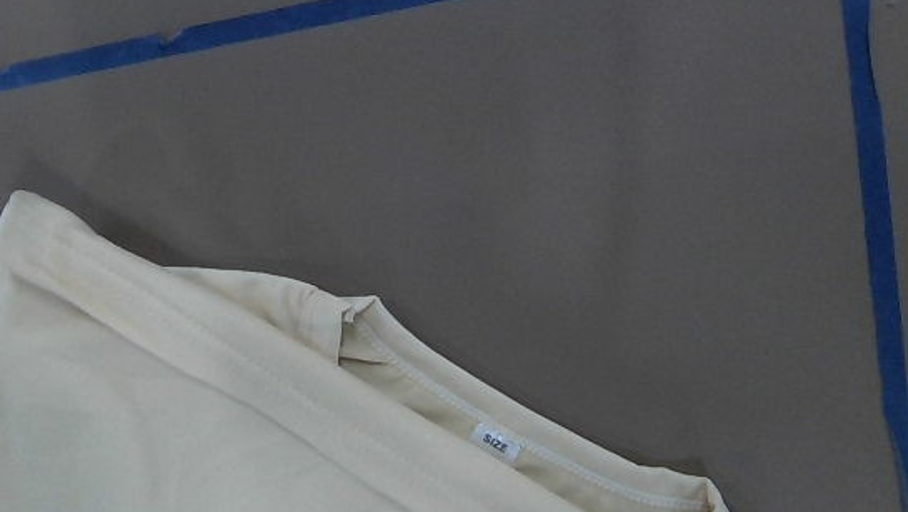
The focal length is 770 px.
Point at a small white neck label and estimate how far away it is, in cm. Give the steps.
Pixel: (497, 442)
Edge pixels: (473, 431), (517, 453)
Size in the image = sqrt((517 - 473)**2 + (453 - 431)**2) = 49 px
Actual size ~ 2.0 cm
Depth = focal length * actual size / size in the image = 770 * 2.0 / 49 = 31.4 cm
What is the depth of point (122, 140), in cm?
32.0
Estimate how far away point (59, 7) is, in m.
0.32
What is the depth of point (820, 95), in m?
0.29
